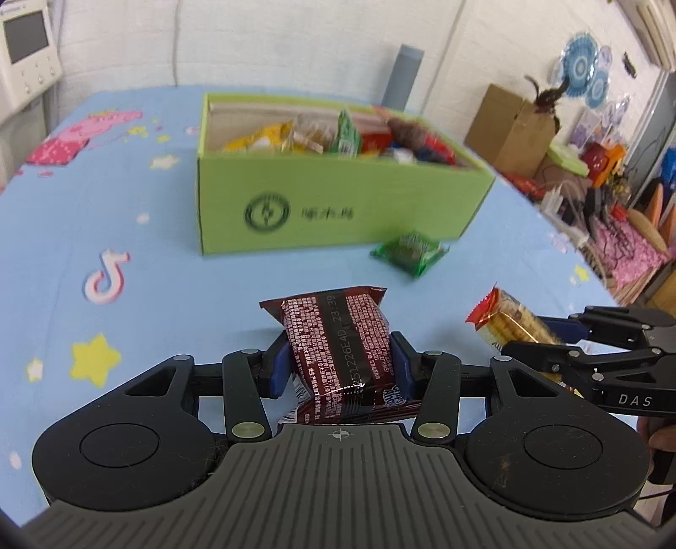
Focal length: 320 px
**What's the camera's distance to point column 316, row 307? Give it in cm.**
It's roughly 14.8 centimeters from the lens.

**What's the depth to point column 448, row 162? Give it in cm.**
Its depth is about 31.3 centimeters.

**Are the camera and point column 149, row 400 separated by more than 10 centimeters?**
Nope

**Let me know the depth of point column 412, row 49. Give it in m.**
It's roughly 0.596 meters from the lens.

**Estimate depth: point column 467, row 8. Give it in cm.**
That's 59.8 centimeters.

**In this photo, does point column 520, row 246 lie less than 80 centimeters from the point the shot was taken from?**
Yep

